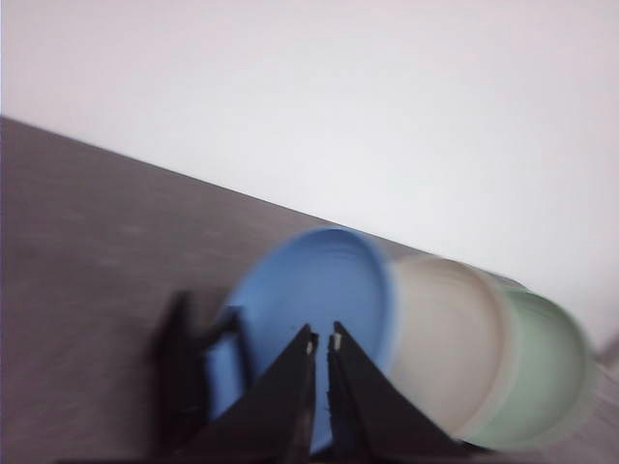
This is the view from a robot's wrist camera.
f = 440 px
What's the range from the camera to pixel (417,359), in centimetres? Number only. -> 46
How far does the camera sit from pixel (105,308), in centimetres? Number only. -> 44
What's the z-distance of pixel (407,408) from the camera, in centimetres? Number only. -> 8
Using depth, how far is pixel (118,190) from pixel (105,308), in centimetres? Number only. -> 23
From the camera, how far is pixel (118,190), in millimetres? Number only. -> 612
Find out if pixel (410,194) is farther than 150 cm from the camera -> no
